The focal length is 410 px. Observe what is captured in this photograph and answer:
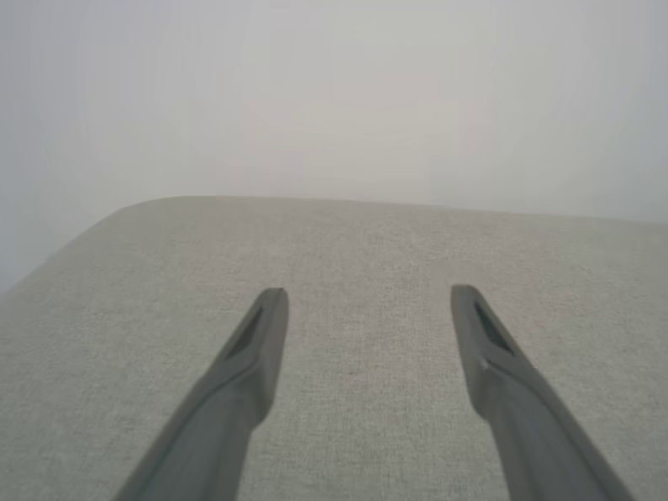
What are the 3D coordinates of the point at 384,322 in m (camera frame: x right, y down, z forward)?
(0.038, 0.054, 0.313)

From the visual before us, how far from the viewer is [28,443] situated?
24.7 centimetres

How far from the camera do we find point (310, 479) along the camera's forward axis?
0.222 meters

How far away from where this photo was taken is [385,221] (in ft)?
1.524

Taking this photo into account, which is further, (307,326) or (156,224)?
(156,224)

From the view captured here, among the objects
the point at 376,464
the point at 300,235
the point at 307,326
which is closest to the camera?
the point at 376,464

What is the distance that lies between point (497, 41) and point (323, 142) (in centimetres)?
31.0

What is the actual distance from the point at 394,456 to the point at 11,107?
2.713 ft

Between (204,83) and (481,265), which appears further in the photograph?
(204,83)

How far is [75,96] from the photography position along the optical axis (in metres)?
0.689

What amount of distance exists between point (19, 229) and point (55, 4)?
17.31 inches

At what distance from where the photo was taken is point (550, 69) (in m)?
0.585

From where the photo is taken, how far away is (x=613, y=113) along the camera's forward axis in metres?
0.605

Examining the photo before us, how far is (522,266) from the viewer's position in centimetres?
37.1

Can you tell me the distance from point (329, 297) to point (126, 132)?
560 mm

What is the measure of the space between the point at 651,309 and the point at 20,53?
2.971ft

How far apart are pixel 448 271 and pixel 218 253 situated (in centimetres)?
22.1

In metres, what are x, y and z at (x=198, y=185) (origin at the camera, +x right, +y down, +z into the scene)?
(-0.238, -0.117, 0.749)

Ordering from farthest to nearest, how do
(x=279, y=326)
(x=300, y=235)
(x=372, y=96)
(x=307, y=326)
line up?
(x=372, y=96), (x=300, y=235), (x=307, y=326), (x=279, y=326)

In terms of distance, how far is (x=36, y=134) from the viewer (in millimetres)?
732

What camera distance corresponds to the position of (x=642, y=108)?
59.6cm

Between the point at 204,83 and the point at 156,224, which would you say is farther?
the point at 204,83

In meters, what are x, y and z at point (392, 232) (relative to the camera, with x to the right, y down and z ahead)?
(0.063, -0.020, 0.439)
